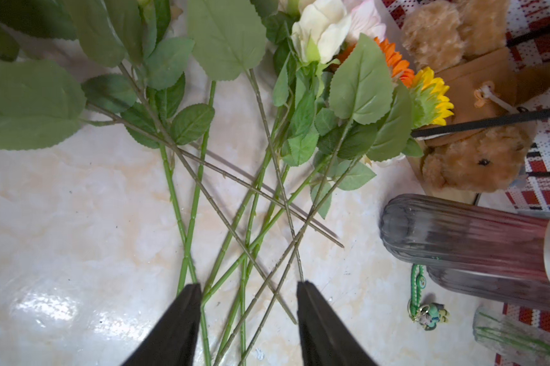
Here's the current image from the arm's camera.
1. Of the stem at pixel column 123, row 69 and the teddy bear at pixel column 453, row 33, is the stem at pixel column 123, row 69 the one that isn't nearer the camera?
no
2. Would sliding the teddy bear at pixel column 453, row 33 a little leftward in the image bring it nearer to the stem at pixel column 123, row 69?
yes
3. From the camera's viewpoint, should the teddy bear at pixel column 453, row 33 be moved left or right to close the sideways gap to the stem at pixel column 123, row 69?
left
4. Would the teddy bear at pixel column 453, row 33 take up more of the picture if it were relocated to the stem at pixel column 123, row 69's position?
yes
